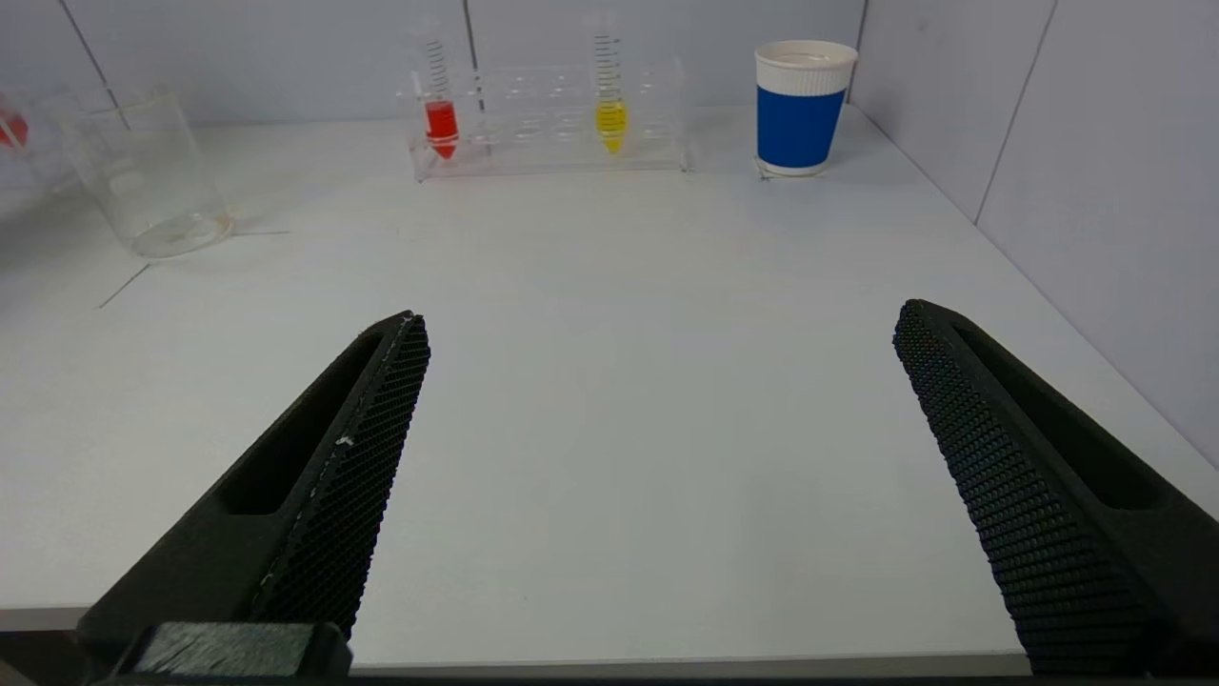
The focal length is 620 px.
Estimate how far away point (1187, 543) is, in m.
0.070
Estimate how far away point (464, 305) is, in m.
0.386
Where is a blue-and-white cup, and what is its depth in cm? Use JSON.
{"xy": [806, 68], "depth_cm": 45.4}
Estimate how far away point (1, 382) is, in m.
0.343
